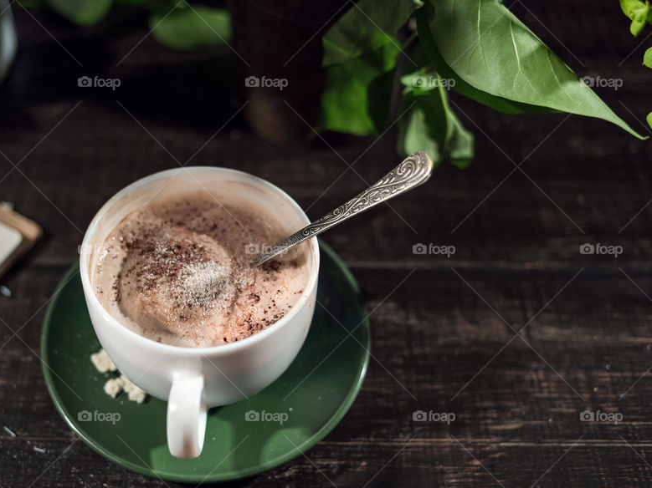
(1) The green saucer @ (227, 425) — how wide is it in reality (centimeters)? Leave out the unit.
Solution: 13.4
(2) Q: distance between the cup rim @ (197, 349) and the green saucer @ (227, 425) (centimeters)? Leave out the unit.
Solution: 6.8
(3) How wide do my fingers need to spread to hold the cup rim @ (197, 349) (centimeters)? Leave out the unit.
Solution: 9.3
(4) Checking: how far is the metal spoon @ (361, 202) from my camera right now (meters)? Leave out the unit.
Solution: 0.426
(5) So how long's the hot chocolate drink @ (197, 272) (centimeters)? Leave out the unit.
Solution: 9.0
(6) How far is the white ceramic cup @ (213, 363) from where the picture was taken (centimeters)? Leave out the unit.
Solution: 40.9
